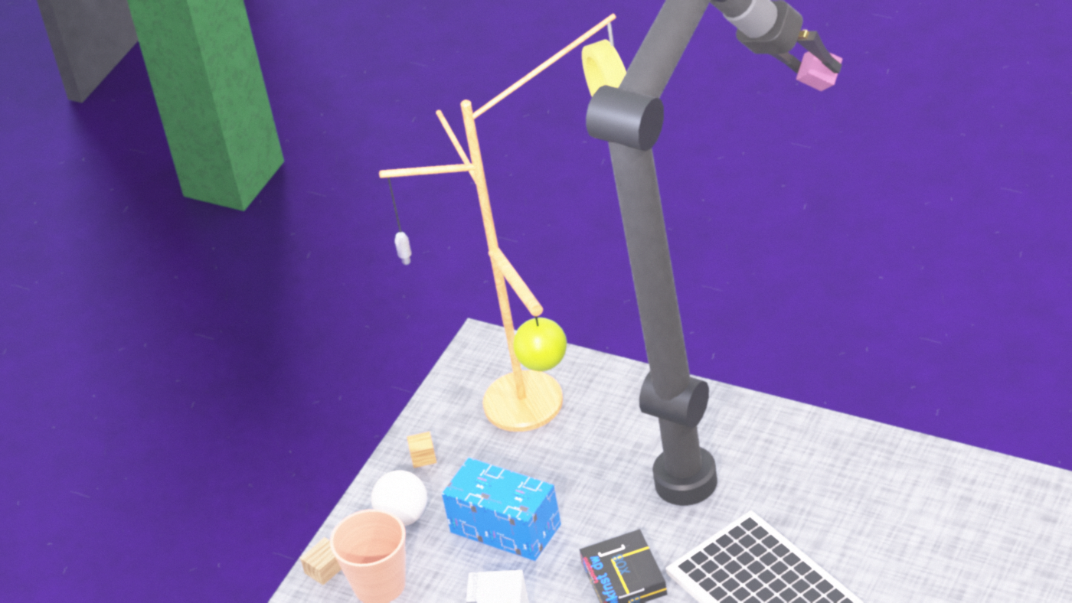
Prompt: Please determine how far apart the box at (x=623, y=569) and the cube at (x=816, y=72) are. Round it. Use a full sentence.
Response: The distance of the box at (x=623, y=569) from the cube at (x=816, y=72) is about 2 ft.

Prompt: Is the ball at (x=540, y=345)'s width bigger than 0.37 ft?
Response: no

Prompt: How much distance separates the camera from the ball at (x=540, y=345)? Round it. Tell me briefly.
Response: The camera depth at the ball at (x=540, y=345) is 10 ft.

